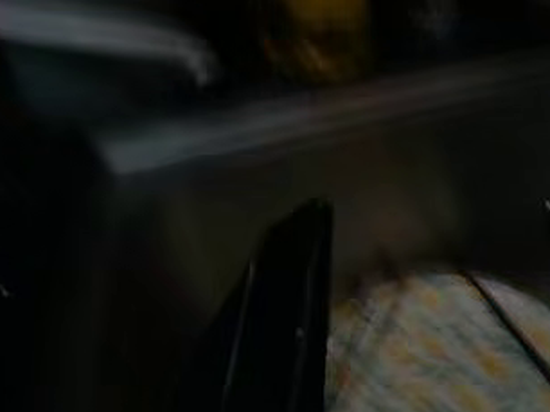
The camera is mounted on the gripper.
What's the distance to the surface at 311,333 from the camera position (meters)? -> Around 0.08m
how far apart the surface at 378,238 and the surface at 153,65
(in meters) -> Around 0.18m
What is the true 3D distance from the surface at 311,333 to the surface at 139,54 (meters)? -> Around 0.38m
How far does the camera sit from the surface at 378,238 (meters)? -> Around 0.49m
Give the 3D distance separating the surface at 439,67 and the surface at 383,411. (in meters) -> Around 0.22m
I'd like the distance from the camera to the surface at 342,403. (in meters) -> Around 0.44m
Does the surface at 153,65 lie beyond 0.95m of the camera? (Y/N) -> N
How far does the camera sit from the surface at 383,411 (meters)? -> Around 0.43m
